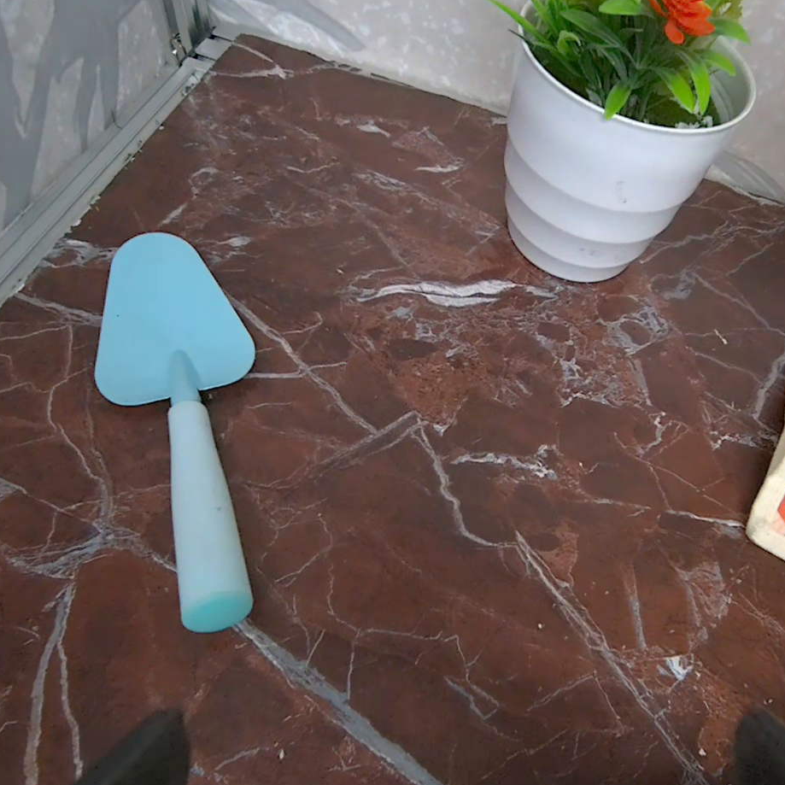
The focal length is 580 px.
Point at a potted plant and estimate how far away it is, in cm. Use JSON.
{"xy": [632, 96], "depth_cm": 27.4}
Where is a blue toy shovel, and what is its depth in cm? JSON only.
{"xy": [176, 345], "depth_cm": 29.1}
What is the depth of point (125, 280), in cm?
29.5
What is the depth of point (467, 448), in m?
0.302
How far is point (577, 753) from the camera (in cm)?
23.9
